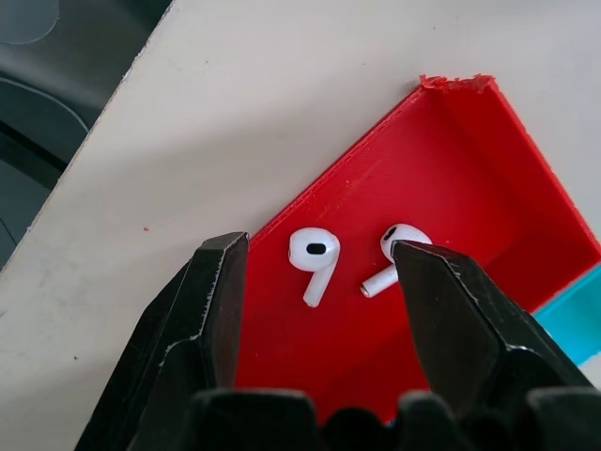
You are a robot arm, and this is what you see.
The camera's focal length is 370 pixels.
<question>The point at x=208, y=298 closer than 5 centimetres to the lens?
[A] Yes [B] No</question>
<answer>[B]</answer>
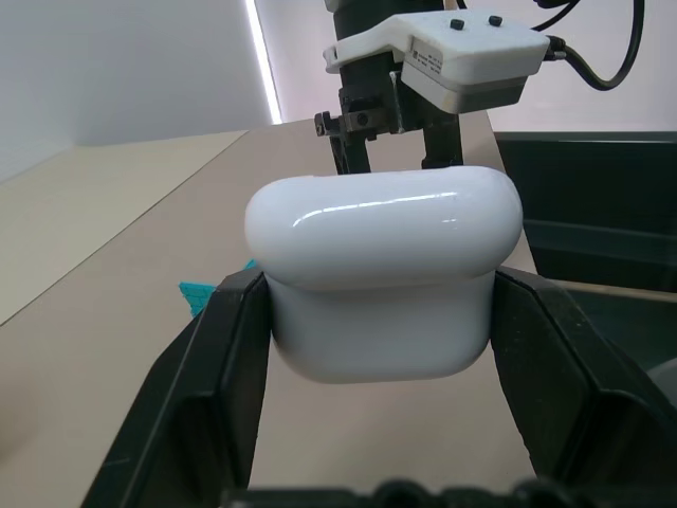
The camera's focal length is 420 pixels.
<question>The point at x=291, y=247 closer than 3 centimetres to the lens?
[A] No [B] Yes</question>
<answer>[A]</answer>
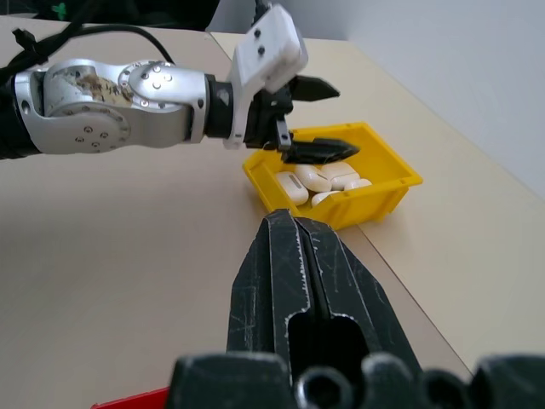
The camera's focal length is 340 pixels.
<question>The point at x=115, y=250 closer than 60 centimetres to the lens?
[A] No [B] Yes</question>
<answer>[B]</answer>
